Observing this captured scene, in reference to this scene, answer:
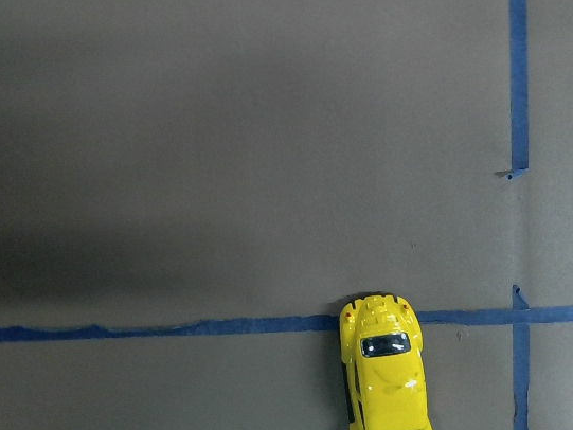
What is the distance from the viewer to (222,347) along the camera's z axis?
0.974 feet

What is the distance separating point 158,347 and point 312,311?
0.314 feet

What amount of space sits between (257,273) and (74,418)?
0.144 m

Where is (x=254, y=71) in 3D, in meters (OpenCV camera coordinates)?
(-0.018, -0.083, 0.284)

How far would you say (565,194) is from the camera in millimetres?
284

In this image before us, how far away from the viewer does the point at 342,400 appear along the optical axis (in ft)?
0.976

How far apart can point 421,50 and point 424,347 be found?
0.176 metres

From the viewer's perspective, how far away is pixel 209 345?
0.297 meters

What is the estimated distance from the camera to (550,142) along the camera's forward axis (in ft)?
0.926

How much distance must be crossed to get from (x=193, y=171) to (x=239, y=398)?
141mm

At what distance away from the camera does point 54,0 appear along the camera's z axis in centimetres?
28.3

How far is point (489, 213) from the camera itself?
0.287 metres

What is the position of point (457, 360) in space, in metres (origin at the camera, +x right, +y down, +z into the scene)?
(0.104, 0.089, 0.294)

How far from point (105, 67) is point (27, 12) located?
2.11 inches

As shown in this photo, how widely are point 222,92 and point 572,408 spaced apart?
11.23 inches

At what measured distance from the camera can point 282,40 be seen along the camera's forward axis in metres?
0.282

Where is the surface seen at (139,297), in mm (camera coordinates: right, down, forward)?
(-88, 49, 296)

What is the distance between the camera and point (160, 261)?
294mm
